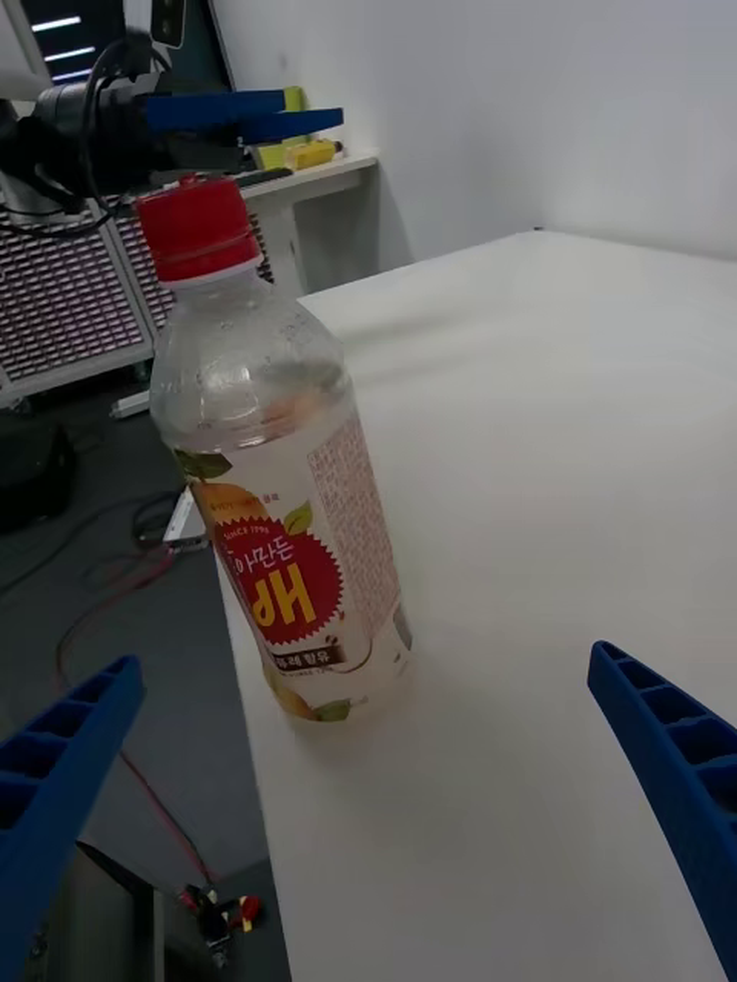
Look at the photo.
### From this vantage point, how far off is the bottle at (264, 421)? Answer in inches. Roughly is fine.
Approx. 7 inches.

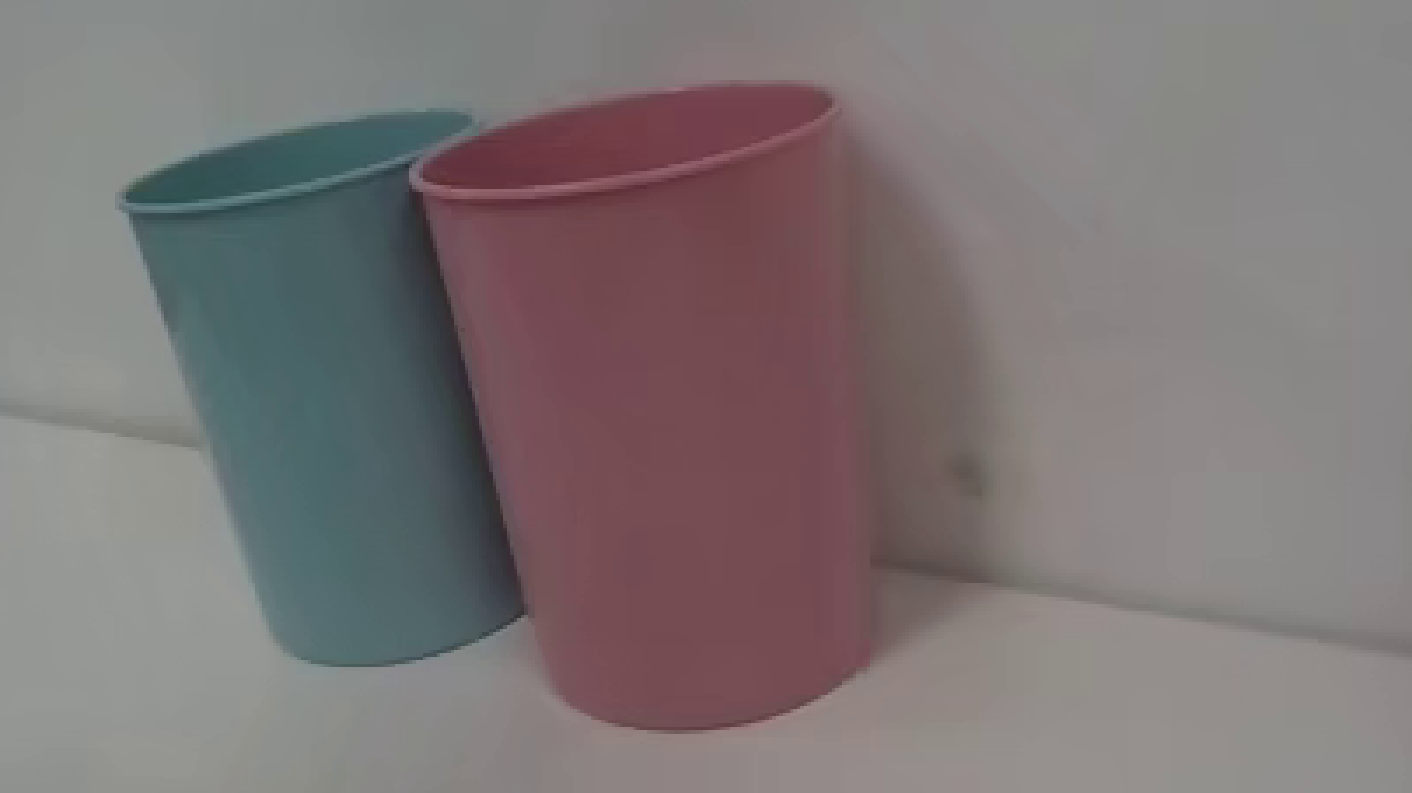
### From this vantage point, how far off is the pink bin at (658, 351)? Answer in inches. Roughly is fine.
Approx. 19 inches.

